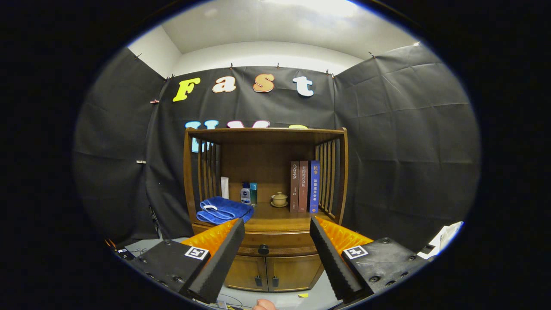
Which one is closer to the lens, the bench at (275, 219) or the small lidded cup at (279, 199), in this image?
bench
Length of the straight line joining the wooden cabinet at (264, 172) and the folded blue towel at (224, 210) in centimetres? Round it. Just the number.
35
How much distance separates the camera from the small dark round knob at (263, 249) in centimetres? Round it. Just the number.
38
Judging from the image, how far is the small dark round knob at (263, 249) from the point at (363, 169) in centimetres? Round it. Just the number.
90
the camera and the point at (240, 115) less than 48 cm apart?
no
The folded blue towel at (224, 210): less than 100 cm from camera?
yes
